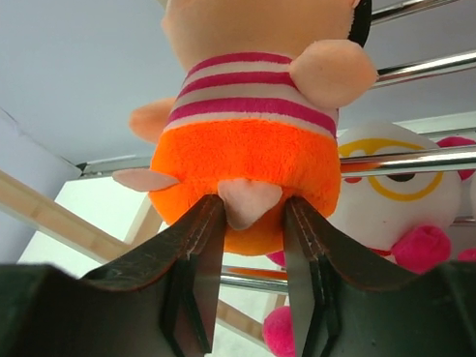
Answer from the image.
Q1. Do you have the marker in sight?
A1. no

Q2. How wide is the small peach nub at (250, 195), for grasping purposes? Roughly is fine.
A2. ~2 centimeters

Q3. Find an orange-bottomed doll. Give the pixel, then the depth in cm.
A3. (256, 84), 14 centimeters

